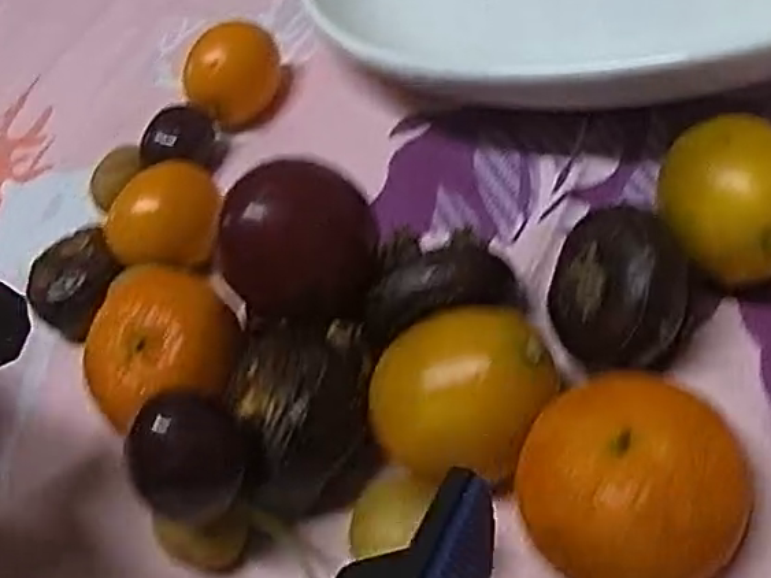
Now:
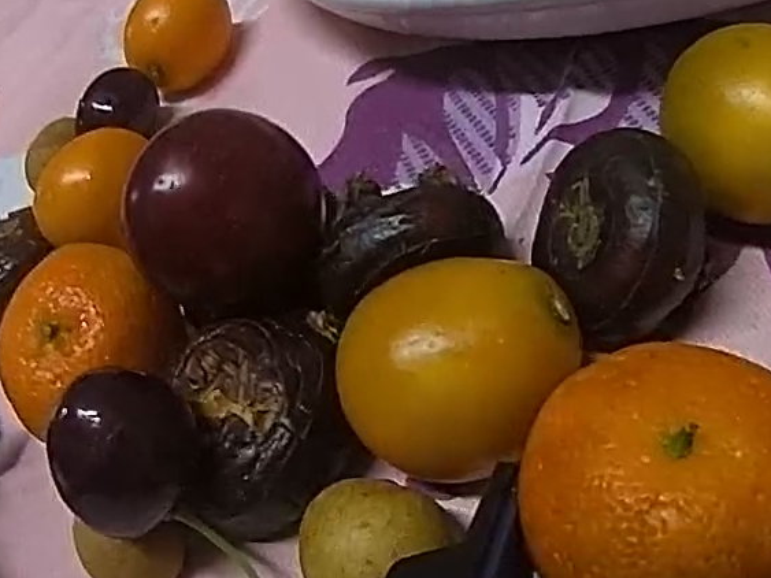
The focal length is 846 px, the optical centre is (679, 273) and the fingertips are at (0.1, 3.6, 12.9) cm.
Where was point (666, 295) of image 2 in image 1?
[653, 341]
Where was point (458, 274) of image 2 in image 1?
[476, 318]
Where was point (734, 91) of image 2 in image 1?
[717, 176]
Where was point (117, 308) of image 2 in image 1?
[196, 327]
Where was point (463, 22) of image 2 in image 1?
[490, 93]
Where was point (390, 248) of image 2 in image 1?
[424, 295]
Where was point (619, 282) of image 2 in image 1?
[616, 333]
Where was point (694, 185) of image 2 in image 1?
[679, 255]
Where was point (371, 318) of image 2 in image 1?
[402, 351]
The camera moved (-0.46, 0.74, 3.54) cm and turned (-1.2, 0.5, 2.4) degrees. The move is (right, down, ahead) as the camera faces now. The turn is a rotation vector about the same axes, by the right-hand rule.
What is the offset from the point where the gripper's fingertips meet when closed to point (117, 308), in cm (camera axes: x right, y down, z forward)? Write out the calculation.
Same point in image 1: (196, 327)
Lens distortion: too large to triangulate
Depth: about 13.9 cm
Right of the camera: about -11.0 cm
Down from the camera: about 0.7 cm
Offset = (right, down, depth) - fingertips = (-11.0, 0.7, 13.9) - (0.1, 3.6, 12.9) = (-11.1, -2.9, 1.0) cm
Between the fingers? no
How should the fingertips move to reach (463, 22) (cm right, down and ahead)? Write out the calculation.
Same point in image 1: (490, 93)
Lens distortion: too large to triangulate
Depth: about 18.5 cm
Right of the camera: about -5.0 cm
Down from the camera: about -5.8 cm
Offset = (right, down, depth) - fingertips = (-5.0, -5.8, 18.5) - (0.1, 3.6, 12.9) = (-5.1, -9.4, 5.6) cm
Between the fingers? no
